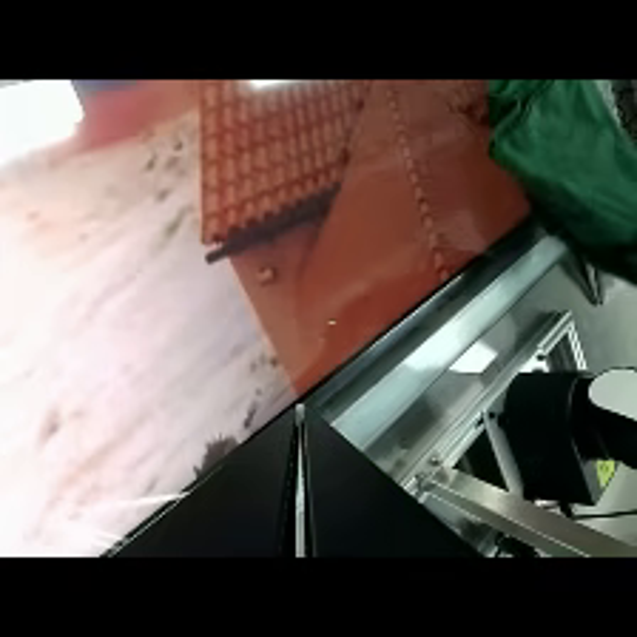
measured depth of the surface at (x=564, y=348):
33.5 in.
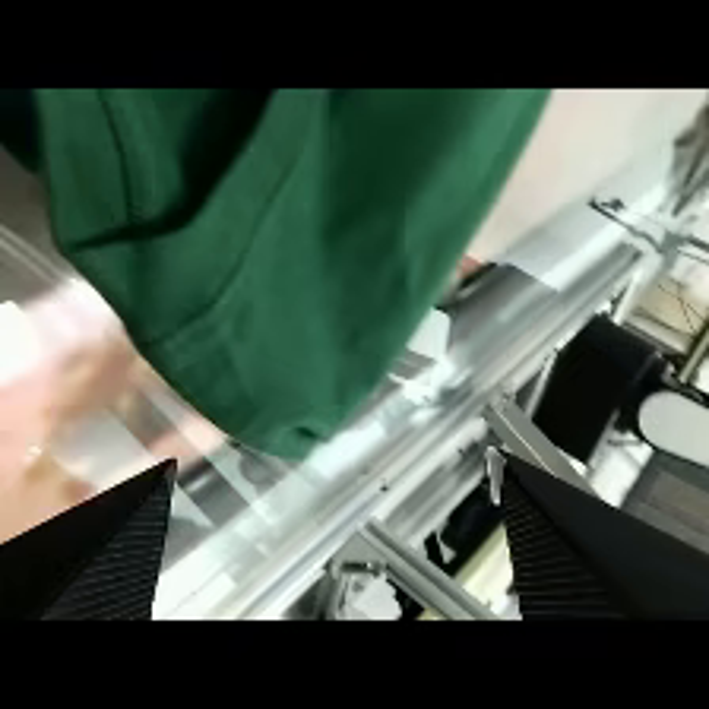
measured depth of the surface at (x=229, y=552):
16.9 in.
